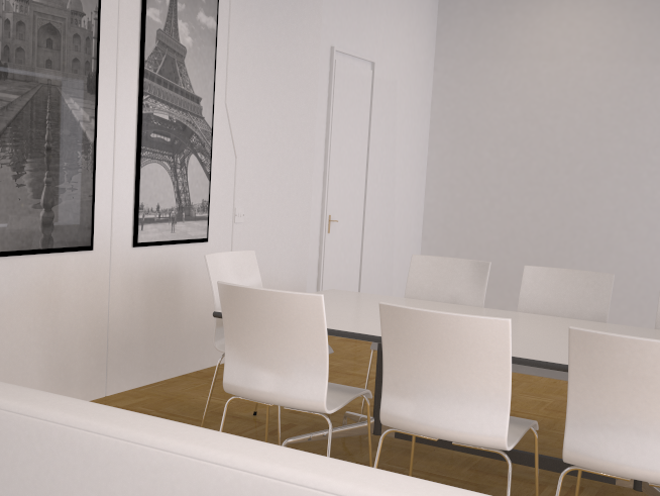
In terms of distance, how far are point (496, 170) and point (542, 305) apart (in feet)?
15.7

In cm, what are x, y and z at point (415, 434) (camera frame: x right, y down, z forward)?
(31, 69, 333)

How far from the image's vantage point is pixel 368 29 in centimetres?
832

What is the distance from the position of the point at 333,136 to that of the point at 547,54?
2799mm

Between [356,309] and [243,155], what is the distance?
226cm

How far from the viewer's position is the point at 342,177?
8.06 m

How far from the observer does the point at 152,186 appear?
5385 millimetres

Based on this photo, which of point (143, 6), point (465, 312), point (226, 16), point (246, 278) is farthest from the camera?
point (226, 16)

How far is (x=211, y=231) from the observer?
19.8 feet

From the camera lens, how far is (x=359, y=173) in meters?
8.37

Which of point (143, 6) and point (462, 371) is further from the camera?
point (143, 6)

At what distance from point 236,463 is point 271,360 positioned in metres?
1.92

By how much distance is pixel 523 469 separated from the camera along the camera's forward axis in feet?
14.5

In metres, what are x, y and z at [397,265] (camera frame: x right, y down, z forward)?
(0.70, 0.18, 9.45)

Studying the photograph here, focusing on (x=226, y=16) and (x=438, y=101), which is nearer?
(x=226, y=16)

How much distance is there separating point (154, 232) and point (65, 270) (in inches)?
30.7

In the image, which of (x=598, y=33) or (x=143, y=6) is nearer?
(x=143, y=6)

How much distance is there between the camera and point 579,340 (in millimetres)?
2925

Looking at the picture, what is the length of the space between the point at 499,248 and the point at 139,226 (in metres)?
5.21

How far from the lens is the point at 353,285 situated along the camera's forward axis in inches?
334

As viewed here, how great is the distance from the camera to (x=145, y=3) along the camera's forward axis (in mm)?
5196

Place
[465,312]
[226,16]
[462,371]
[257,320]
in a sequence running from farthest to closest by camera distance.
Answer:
[226,16] > [465,312] > [257,320] > [462,371]

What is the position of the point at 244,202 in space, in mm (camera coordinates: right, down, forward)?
(-610, -324, 6369)
